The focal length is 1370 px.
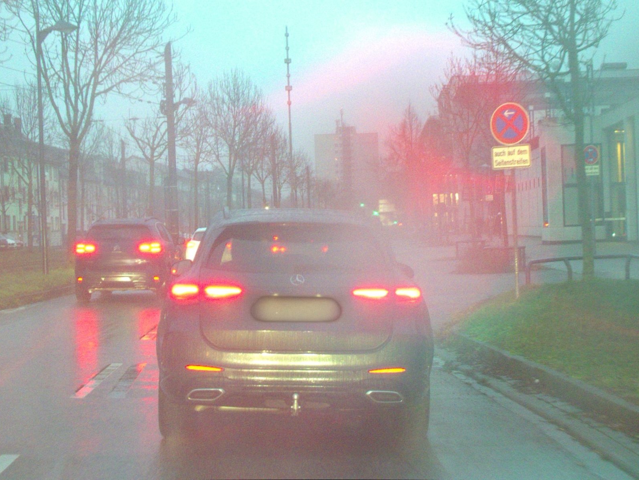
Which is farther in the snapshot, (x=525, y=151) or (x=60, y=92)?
(x=60, y=92)

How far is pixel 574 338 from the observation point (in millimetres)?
14001

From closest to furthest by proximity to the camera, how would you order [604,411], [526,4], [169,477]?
[169,477] < [604,411] < [526,4]

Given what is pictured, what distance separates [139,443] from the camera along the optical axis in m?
8.22

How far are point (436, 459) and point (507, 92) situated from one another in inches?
462

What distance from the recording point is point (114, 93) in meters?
37.5

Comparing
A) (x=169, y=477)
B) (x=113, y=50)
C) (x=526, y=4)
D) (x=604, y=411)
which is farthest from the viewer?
(x=113, y=50)

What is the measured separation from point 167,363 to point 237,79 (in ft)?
5.84

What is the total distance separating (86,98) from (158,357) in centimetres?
2923

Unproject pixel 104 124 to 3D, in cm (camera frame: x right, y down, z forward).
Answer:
(-582, -311, 3711)

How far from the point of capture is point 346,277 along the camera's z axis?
8414 mm

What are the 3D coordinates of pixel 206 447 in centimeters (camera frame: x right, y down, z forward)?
(-68, 125, 829)

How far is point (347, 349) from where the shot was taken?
330 inches

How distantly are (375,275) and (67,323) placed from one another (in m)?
1.90

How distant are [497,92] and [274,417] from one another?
11.9 metres

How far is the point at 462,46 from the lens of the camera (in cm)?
1941

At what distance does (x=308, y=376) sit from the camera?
834 centimetres

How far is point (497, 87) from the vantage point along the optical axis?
19.6 meters

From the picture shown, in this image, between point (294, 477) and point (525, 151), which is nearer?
point (294, 477)

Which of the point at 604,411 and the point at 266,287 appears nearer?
the point at 266,287

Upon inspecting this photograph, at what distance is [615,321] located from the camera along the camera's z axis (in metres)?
15.4

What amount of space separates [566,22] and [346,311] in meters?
15.4

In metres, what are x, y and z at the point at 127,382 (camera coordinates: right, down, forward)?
(-1.17, 0.86, 8.34)
